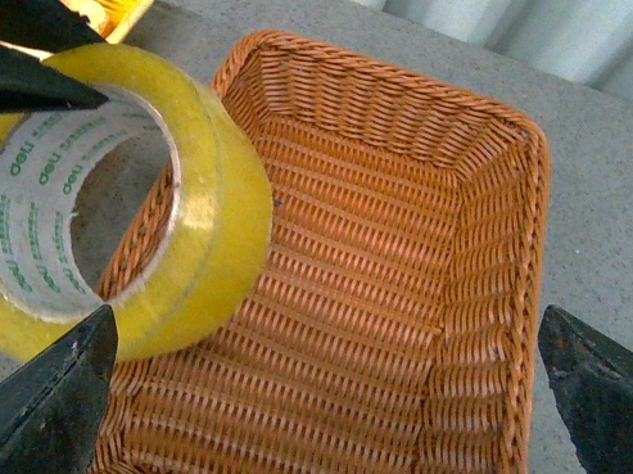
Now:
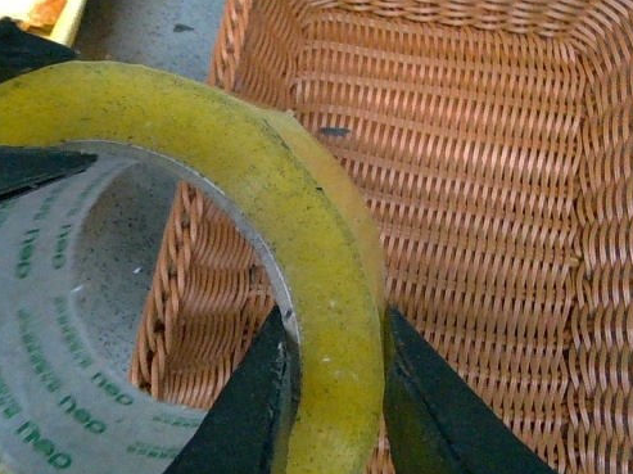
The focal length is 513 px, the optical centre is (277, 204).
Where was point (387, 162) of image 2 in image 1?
[306, 231]
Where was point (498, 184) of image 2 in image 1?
[388, 264]
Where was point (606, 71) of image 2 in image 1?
[476, 196]
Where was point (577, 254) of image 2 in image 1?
[440, 326]
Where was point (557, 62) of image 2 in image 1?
[444, 185]
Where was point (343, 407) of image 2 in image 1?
[232, 273]
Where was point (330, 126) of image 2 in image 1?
hidden
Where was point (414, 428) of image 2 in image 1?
on the gripper
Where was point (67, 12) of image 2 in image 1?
hidden
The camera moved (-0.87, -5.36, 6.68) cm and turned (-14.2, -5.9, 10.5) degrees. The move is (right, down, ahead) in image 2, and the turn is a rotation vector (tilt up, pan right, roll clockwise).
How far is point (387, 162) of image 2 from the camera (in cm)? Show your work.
Match in image 1: (306, 231)
Lens distortion: small
Corrected for the turn = (306, 231) rotated by (14.2, 5.9, -10.5) degrees = (353, 92)
Disparity in y = 92 - 162 = -70 px
Pixels from centre = 92 - 204 = -112 px
Depth = (focal length × move down - pixels from centre × move ahead) / disparity = (513 × (-5.36) - (-112) × 6.68) / (-70) = (-2749.68 - (-748.16)) / (-70) = -2001.52 / (-70) = 28.6 cm
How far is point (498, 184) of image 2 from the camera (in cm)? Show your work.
Match in image 1: (388, 264)
Lens distortion: small
Corrected for the turn = (388, 264) rotated by (14.2, 5.9, -10.5) degrees = (443, 110)
Disparity in y = 110 - 184 = -74 px
Pixels from centre = 110 - 204 = -94 px
Depth = (focal length × move down - pixels from centre × move ahead) / disparity = (513 × (-5.36) - (-94) × 6.68) / (-74) = (-2749.68 - (-627.92)) / (-74) = -2121.76 / (-74) = 28.7 cm
